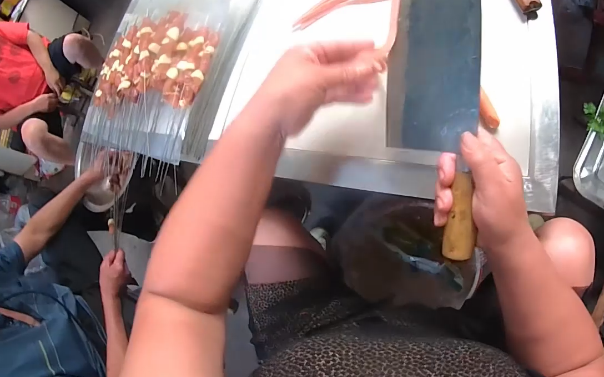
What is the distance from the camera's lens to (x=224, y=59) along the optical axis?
1.649 feet

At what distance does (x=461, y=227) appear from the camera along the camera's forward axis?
0.932 ft

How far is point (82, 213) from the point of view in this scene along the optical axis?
854 millimetres

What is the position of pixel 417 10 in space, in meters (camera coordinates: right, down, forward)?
(0.112, -0.180, 0.295)

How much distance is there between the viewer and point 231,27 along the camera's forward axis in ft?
1.66

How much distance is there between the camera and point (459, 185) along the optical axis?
28.4cm

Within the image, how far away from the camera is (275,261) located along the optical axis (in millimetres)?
500

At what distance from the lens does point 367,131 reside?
393 millimetres

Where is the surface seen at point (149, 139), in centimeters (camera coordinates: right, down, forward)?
(-25.9, -7.6, 53.2)

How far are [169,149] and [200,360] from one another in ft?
1.13

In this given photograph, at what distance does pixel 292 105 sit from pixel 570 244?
13.67 inches

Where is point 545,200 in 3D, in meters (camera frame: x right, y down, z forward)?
(0.263, 0.019, 0.304)

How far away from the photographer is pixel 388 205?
646 mm

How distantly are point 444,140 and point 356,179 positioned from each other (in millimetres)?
140

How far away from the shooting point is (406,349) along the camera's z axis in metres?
0.27
